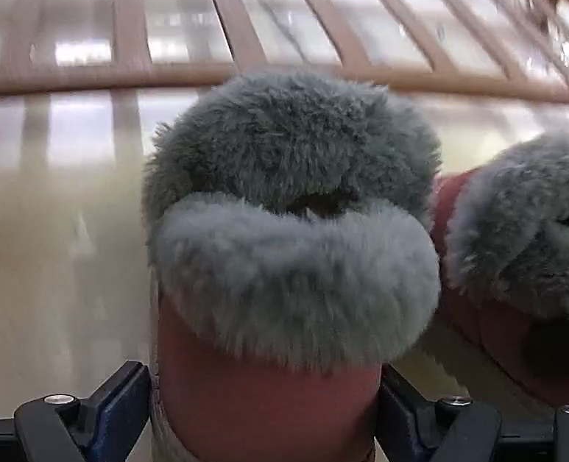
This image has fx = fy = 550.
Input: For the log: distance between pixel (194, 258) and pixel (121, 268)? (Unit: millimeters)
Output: Around 176 mm, point to point.
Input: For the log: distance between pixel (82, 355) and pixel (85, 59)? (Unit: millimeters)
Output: Around 233 mm, point to point.
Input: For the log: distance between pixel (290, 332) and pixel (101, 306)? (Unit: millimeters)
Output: Around 178 mm, point to point.
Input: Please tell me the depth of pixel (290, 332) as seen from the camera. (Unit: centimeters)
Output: It's about 10.2 cm away.
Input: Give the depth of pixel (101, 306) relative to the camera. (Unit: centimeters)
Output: I'd estimate 25.5 cm.
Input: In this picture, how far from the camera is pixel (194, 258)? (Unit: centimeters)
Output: 10.7 cm or so.
